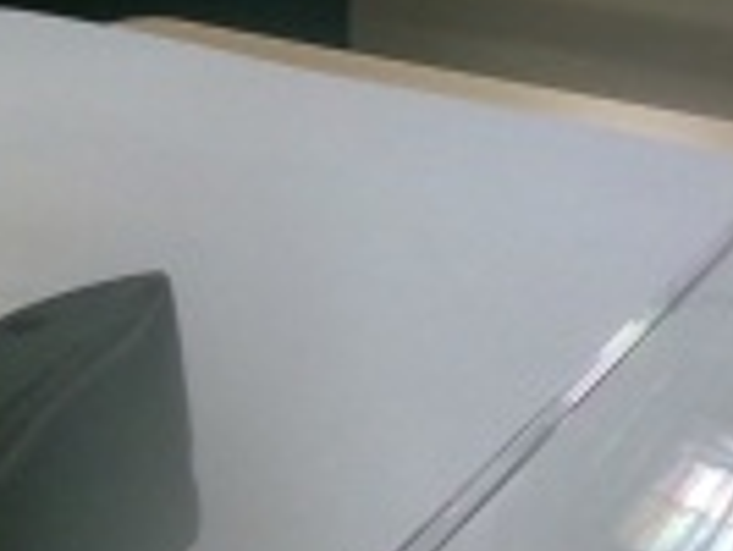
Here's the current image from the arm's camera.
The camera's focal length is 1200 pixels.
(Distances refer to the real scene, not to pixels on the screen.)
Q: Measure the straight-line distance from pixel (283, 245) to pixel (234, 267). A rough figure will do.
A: about 2 cm
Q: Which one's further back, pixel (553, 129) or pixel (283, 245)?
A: pixel (553, 129)
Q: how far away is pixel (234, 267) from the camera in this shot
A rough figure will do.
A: about 41 cm
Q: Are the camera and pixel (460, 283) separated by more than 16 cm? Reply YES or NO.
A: YES
